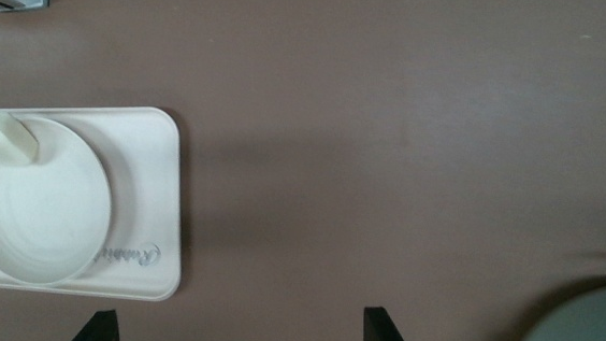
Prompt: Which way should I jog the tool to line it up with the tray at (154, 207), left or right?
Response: Left

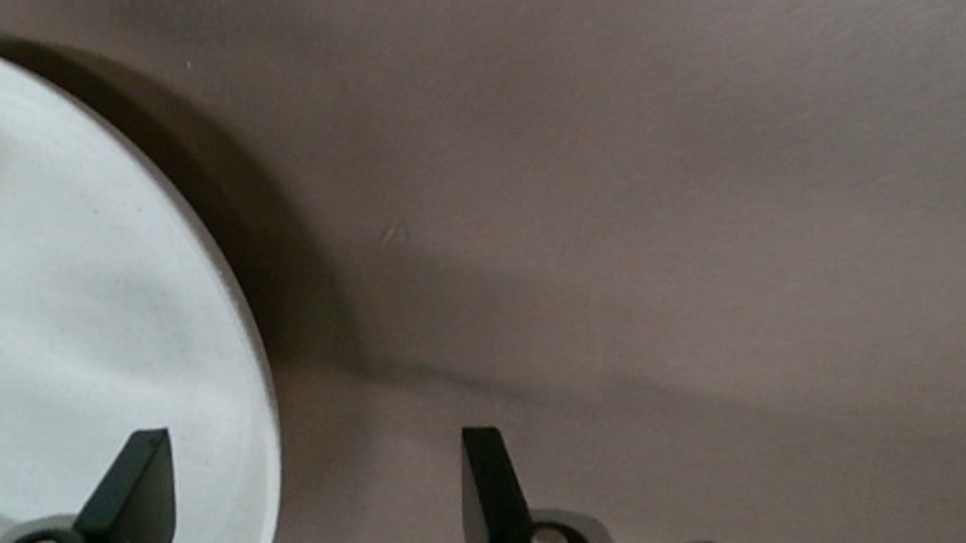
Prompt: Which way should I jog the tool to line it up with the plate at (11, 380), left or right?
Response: Left

